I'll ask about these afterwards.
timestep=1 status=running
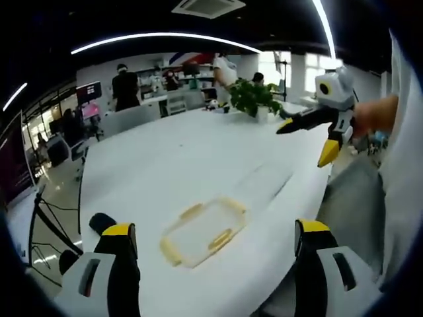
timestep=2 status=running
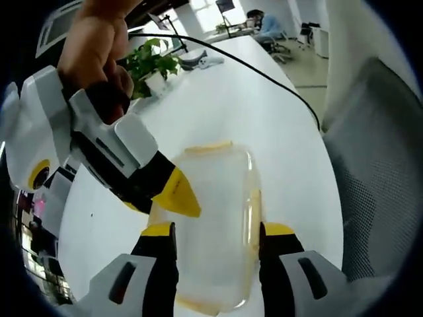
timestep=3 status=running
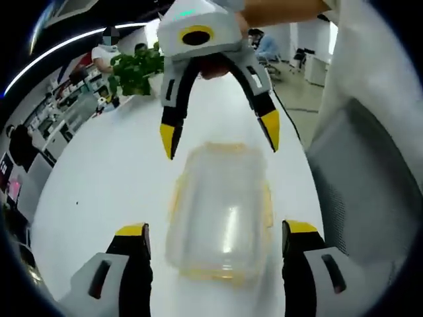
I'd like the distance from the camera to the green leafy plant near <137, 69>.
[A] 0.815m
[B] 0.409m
[B]
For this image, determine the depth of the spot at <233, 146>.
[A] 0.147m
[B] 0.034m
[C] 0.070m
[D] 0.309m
[D]
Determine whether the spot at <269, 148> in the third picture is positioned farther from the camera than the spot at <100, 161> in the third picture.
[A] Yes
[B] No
[B]
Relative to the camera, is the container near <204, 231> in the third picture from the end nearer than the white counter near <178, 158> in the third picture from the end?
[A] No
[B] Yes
[B]
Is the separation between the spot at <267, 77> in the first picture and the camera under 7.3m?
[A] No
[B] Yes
[B]
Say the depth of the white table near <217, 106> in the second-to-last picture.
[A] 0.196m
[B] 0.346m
[B]
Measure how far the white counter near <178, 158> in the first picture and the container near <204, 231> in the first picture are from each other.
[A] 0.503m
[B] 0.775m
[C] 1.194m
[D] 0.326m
[D]
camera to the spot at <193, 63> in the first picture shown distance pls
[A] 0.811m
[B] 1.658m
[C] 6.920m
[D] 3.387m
[D]
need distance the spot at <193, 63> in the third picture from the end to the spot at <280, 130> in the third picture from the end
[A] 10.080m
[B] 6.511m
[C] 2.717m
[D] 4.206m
[D]
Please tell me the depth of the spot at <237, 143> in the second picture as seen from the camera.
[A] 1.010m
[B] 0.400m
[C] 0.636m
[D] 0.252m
[D]
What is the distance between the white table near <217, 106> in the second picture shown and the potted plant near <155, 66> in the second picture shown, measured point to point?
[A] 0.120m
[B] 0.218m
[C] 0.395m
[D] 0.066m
[C]
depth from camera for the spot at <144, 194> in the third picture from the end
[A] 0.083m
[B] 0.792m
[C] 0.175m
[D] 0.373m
[D]
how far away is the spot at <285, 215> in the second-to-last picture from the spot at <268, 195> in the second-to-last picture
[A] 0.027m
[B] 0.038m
[B]
